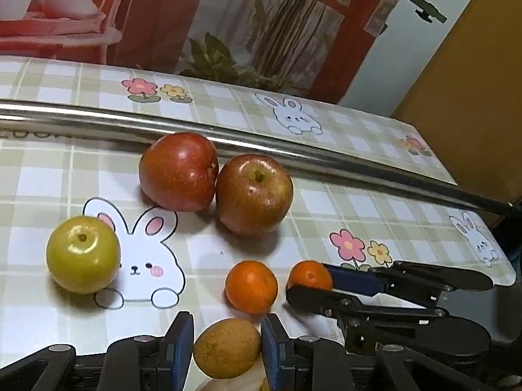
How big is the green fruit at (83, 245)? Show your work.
True span: about 4.5 cm
Edges: (83, 215), (83, 294)
Span in pixels = 294 - 215 = 79 px
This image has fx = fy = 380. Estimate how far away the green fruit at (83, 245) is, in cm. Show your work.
Depth = focal length * true span / span in pixels = 380 * 4.5 / 79 = 21.6 cm
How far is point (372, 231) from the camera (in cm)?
37.9
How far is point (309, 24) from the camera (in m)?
0.624
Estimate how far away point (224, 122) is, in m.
0.409
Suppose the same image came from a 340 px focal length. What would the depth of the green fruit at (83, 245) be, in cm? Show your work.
Depth = focal length * true span / span in pixels = 340 * 4.5 / 79 = 19.4 cm
